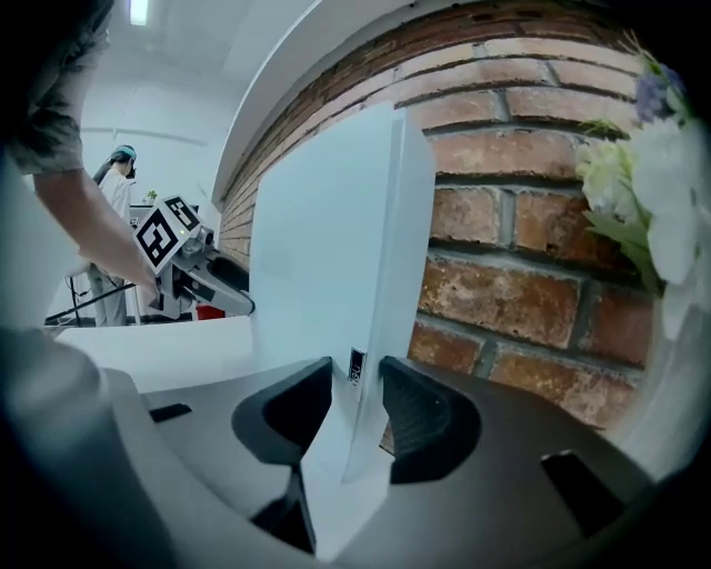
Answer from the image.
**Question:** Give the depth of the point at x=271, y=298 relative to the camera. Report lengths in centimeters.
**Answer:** 15.6

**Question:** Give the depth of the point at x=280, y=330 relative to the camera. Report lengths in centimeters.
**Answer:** 14.7

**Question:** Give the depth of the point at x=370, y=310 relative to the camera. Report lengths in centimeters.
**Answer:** 9.2

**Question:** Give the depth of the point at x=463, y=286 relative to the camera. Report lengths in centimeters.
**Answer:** 12.0

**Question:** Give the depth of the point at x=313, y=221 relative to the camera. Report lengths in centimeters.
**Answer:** 11.6

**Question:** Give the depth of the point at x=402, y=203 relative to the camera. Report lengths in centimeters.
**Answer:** 8.8

